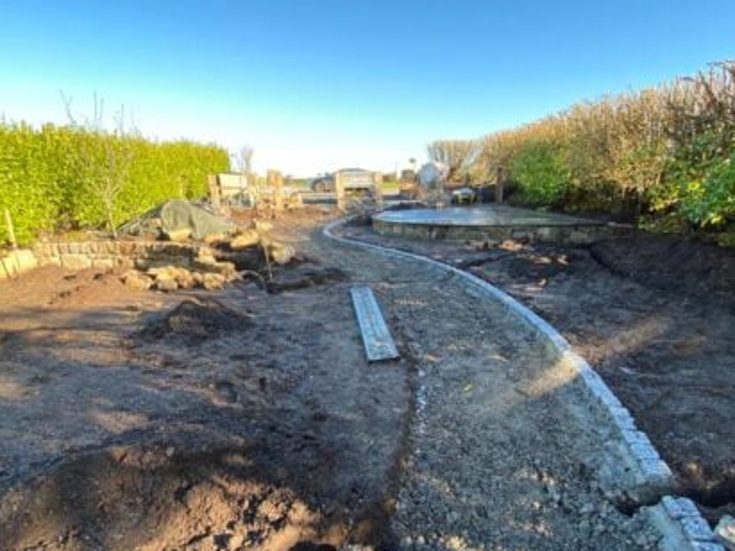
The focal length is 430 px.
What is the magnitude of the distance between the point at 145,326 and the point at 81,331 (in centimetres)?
64

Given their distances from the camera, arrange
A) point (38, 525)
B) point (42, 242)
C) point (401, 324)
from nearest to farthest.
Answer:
point (38, 525) → point (401, 324) → point (42, 242)

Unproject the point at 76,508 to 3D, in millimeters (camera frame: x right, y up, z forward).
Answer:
(-1419, -1152, 2090)

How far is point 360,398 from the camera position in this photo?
3395 mm

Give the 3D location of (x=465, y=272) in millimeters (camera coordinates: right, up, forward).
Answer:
(1671, 8, 7199)

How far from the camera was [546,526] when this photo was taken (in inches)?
83.9

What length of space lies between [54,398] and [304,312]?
9.40ft

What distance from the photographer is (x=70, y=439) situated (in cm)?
280

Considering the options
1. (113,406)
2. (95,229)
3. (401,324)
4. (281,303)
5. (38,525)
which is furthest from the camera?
(95,229)

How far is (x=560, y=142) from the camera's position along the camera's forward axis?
12531 millimetres

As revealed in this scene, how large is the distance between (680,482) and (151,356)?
4230 millimetres

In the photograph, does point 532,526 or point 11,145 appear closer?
point 532,526

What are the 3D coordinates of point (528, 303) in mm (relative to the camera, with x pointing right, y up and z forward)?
(2105, -384, 5489)

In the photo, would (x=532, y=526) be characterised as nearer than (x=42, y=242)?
Yes

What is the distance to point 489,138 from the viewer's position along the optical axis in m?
22.5

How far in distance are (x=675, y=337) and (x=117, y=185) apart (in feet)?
35.4

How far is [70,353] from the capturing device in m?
4.24

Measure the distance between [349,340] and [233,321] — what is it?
140 centimetres

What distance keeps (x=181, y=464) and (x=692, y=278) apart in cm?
613

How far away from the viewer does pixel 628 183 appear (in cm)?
946

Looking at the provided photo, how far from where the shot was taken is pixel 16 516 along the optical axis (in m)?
2.06

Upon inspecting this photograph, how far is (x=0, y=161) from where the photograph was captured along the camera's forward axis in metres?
7.96

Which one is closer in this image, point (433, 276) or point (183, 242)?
point (433, 276)
